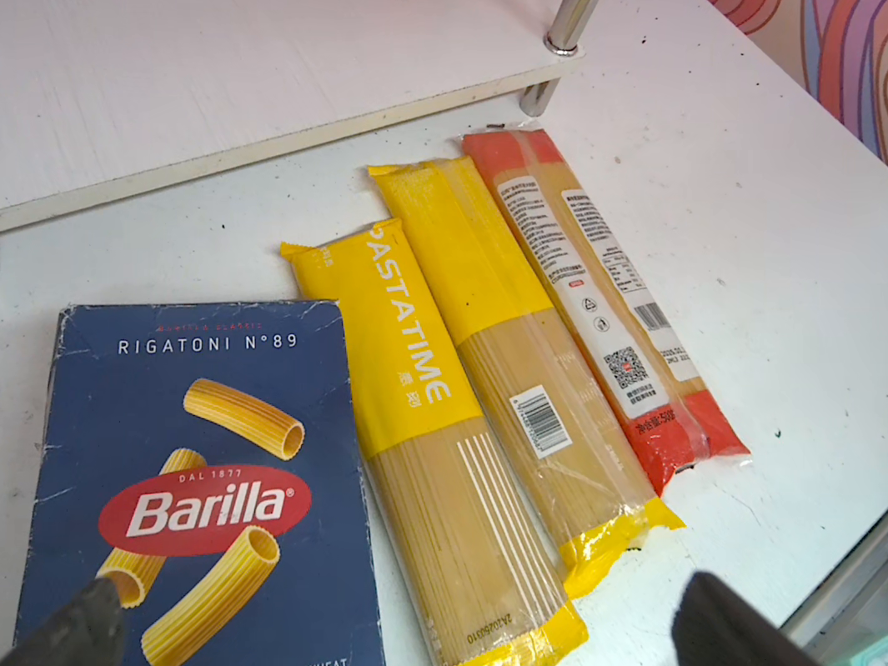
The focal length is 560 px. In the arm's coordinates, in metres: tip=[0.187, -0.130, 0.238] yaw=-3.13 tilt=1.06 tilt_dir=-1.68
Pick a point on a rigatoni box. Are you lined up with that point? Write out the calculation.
Rigatoni box: at (213, 496)
Going straight down, the gripper lands at: (310, 660)
Offset right in the picture ~ -0.047 m
Offset up in the picture ~ 0.059 m
Picture right, in the arm's axes = (cos(yaw), sin(yaw)) = (cos(-3.13), sin(-3.13)) = (-1.000, -0.012)
Picture up, in the arm's axes = (-sin(yaw), cos(yaw)) = (0.012, -1.000)
Move = offset right * picture right + offset up * picture up = -0.047 * (-1.000, -0.012) + 0.059 * (0.012, -1.000) = (0.048, -0.058) m
Target = tip + move = (0.187, -0.130) + (0.048, -0.058) = (0.235, -0.188) m
Length of the move = sqrt(0.048**2 + (-0.058)**2) = 0.075 m
Lined up (within 0.02 m)? 0.075 >= 0.02, so no
